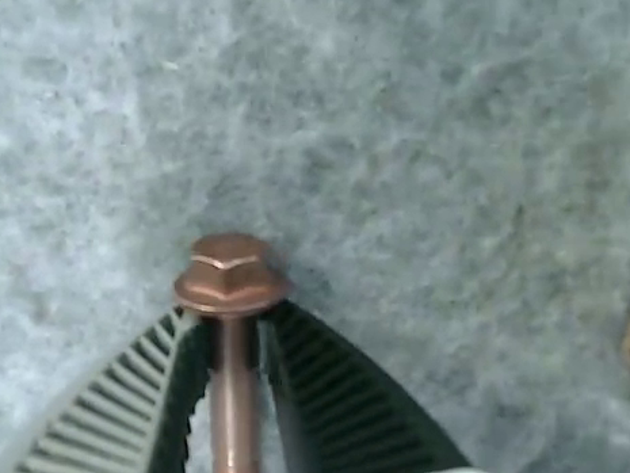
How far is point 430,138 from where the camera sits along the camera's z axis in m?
0.12

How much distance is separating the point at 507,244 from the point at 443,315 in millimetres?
19

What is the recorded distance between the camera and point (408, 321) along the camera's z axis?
0.13 meters

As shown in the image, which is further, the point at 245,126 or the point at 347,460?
the point at 245,126

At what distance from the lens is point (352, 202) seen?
0.12 metres

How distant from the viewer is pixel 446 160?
0.12 m

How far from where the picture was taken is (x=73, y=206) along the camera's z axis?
0.12 meters

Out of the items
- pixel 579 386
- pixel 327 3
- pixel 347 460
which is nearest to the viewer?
pixel 347 460

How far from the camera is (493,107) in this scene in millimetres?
119

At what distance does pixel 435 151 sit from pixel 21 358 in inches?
3.66

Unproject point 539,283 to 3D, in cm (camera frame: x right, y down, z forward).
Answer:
(4.5, 1.0, 12.7)

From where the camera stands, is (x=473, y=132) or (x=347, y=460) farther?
(x=473, y=132)

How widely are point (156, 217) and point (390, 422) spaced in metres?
0.06

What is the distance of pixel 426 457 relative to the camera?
0.274ft

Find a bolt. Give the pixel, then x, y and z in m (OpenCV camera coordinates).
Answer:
(232, 361), at (-0.016, 0.024, 0.114)

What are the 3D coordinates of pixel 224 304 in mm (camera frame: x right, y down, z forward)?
(-16, 12, 107)

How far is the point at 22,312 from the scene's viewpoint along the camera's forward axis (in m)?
0.12

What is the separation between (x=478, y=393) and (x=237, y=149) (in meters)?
0.07
